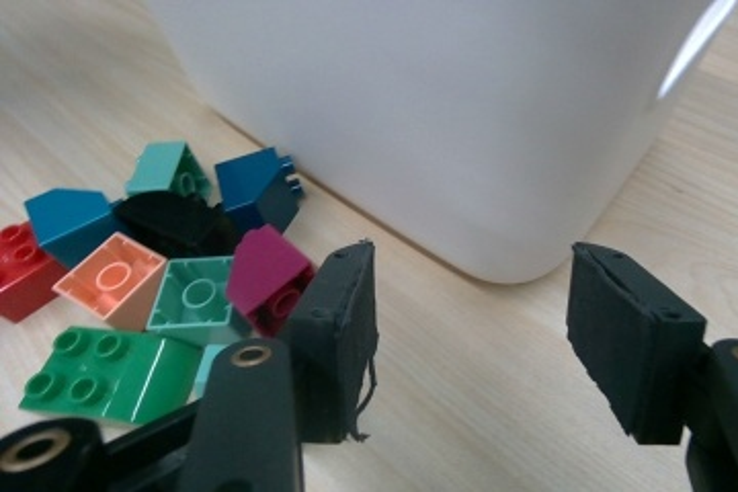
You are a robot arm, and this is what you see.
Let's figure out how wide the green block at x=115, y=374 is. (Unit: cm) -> Just about 3.0 centimetres.
